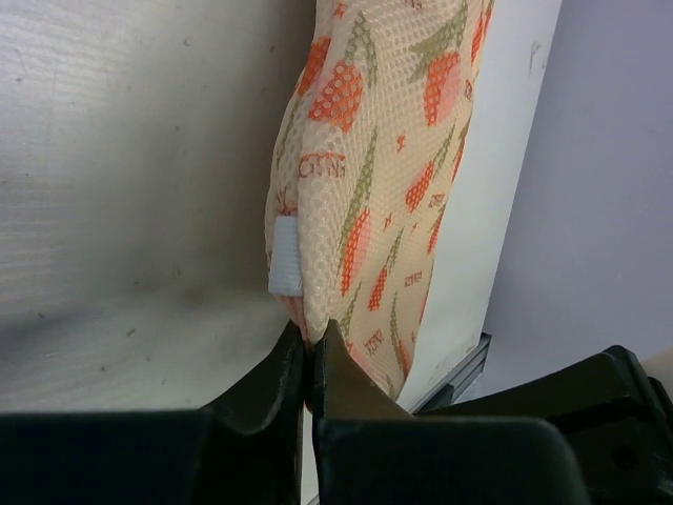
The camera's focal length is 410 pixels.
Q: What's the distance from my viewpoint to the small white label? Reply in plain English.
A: The depth of the small white label is 12.9cm.
